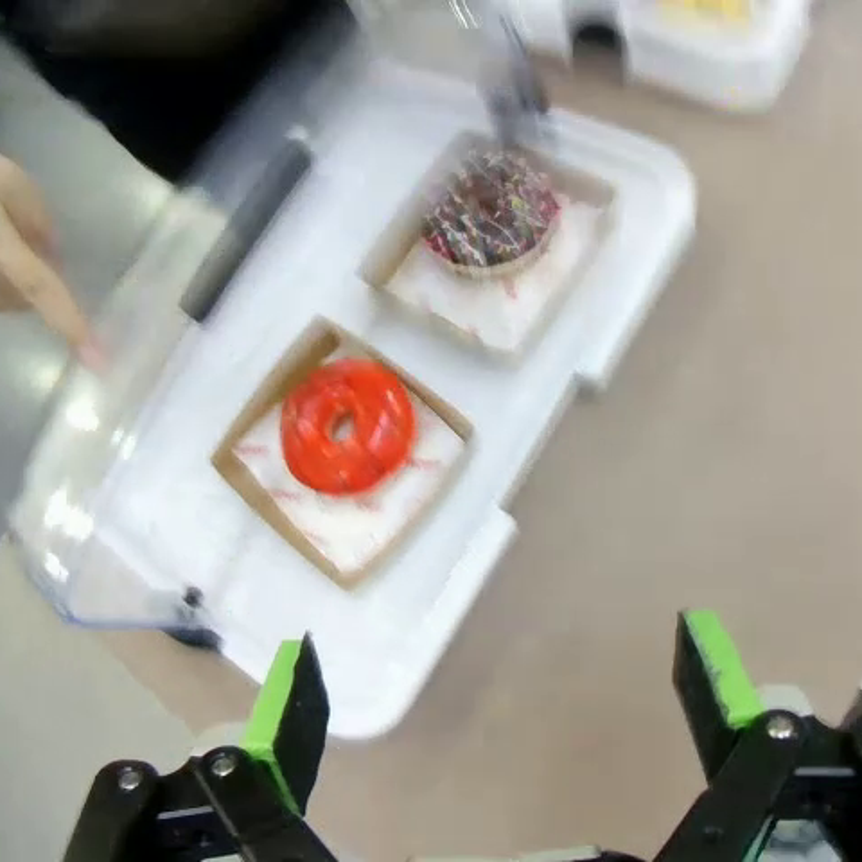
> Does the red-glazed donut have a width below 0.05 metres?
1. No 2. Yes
1
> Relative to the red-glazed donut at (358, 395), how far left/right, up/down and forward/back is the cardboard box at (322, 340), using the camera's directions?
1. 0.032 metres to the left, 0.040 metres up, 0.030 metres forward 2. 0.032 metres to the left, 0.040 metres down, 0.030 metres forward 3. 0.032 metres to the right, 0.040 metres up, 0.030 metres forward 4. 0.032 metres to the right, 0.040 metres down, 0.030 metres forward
1
